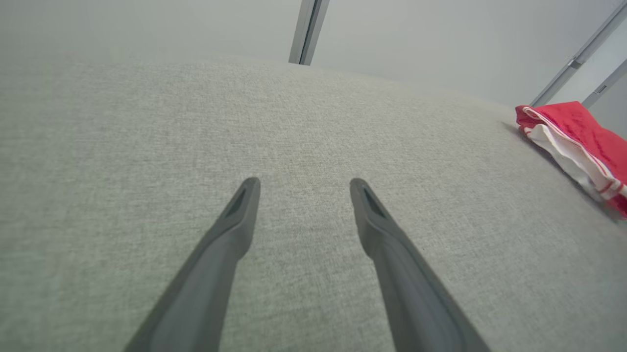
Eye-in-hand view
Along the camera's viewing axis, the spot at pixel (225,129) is 181mm out.
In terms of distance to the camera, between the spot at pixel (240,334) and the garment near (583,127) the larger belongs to the garment near (583,127).
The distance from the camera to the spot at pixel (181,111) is 184mm.
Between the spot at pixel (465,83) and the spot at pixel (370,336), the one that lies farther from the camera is the spot at pixel (465,83).
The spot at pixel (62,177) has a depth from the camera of 119mm.
